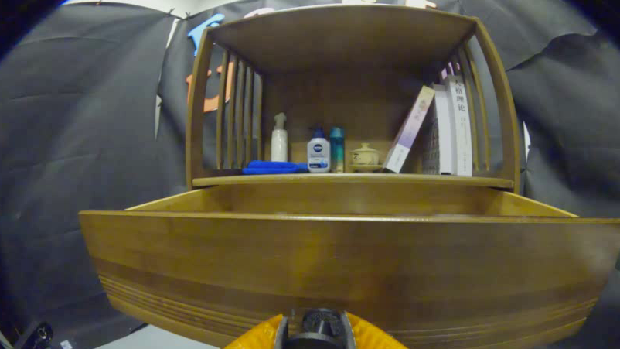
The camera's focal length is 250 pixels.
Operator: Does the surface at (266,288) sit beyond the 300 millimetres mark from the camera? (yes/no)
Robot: no
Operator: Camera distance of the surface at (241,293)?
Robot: Depth: 13.7 centimetres.
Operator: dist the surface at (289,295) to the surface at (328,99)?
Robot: Just about 66.7 centimetres.
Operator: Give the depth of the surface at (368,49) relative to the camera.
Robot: 55.8 centimetres.
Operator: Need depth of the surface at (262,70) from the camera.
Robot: Maybe 68.8 centimetres.
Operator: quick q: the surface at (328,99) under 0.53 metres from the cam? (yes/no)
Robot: no
